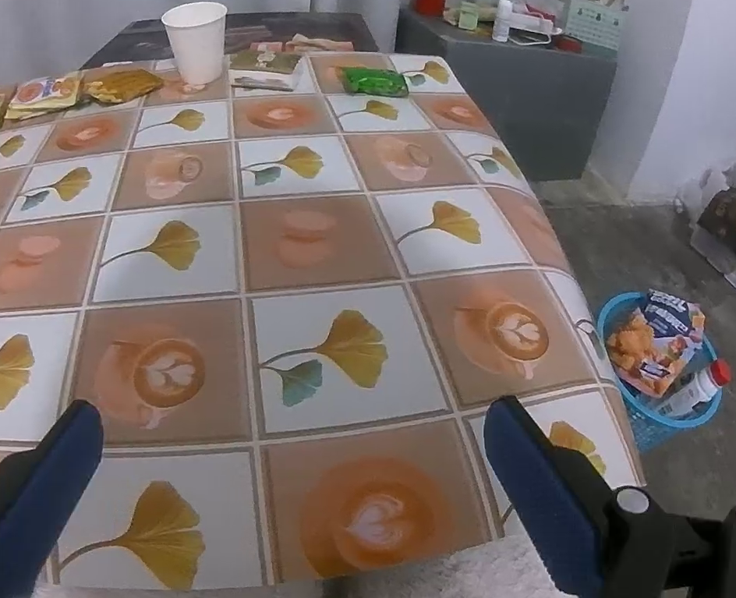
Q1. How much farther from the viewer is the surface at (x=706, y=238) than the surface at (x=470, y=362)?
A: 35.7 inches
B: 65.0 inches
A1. A: 35.7 inches

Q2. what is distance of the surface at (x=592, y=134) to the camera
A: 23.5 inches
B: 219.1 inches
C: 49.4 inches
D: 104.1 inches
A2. C: 49.4 inches

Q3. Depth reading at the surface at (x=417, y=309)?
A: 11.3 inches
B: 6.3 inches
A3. A: 11.3 inches

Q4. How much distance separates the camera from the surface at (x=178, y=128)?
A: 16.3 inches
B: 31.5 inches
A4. A: 16.3 inches

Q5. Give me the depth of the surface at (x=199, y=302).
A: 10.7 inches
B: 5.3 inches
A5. A: 10.7 inches

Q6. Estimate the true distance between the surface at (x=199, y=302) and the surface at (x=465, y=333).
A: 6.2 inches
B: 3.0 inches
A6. A: 6.2 inches

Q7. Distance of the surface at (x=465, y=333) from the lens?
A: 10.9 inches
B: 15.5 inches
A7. A: 10.9 inches

